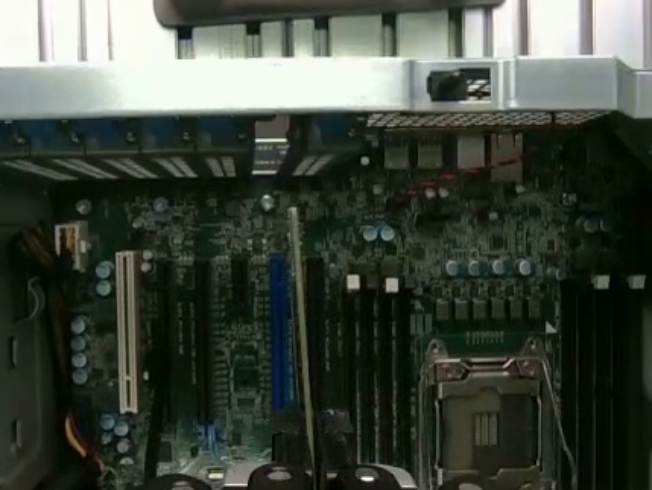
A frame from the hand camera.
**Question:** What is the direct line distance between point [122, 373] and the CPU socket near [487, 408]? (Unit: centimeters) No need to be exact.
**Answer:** Approximately 20 cm

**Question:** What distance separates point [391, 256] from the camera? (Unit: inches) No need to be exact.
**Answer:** Approximately 13 in

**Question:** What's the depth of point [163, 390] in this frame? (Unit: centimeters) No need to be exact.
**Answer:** Approximately 32 cm

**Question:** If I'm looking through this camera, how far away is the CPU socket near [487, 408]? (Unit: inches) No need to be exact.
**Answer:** Approximately 14 in

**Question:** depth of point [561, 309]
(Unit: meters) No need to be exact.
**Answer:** Approximately 0.35 m

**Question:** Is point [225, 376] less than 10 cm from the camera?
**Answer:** Nope

